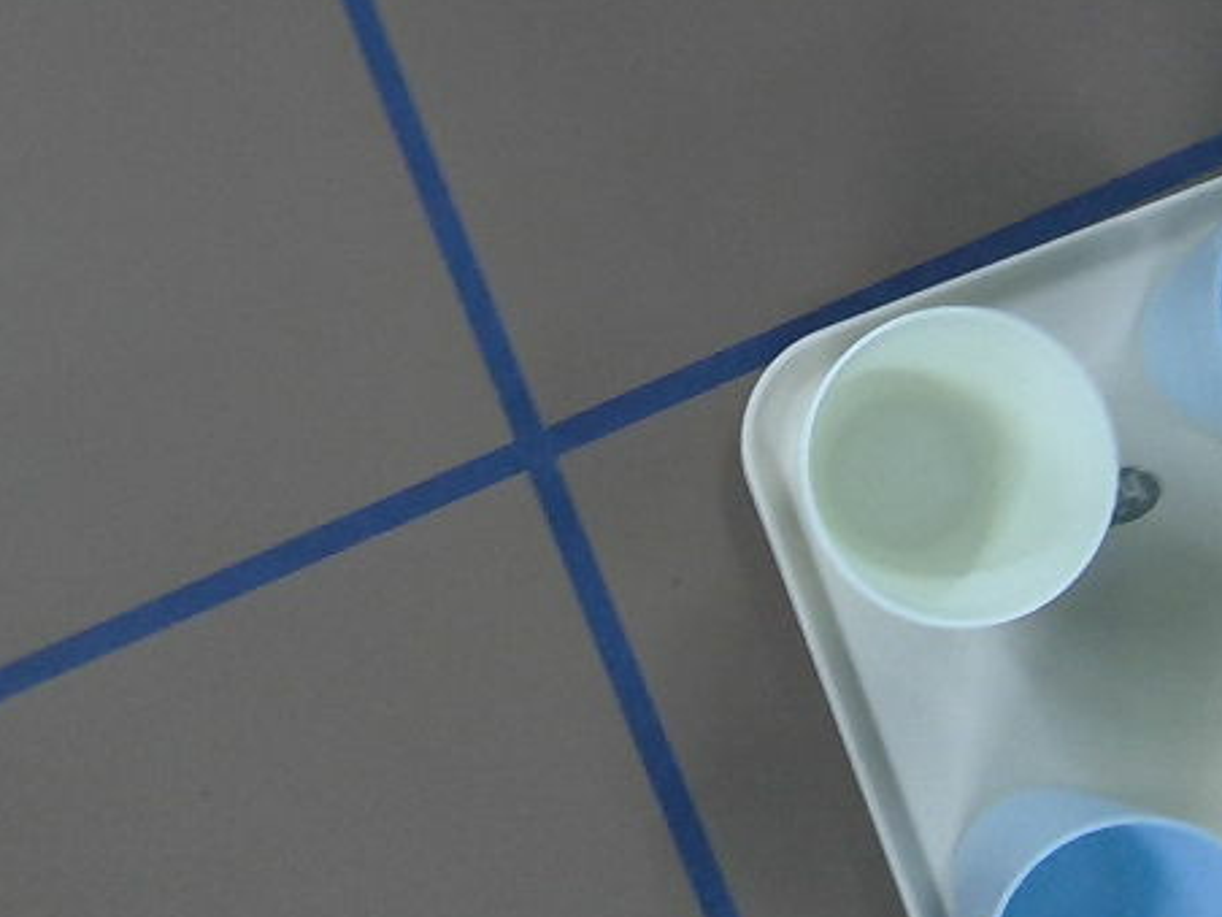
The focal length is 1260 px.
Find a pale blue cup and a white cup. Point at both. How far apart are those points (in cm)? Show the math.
Pale blue cup: pixel (1090, 899), depth ≈ 36.8 cm
White cup: pixel (958, 447), depth ≈ 38.7 cm
Offset across the image ≈ 13.6 cm
Depth offset = 38.7 - 36.8 = 1.9 cm
Distance = sqrt(offset across the image^2 + depth offset^2) = sqrt(13.6^2 + 1.9^2) = 13.7 cm
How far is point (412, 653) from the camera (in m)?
0.39
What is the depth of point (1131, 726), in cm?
37.7
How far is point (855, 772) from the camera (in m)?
0.38
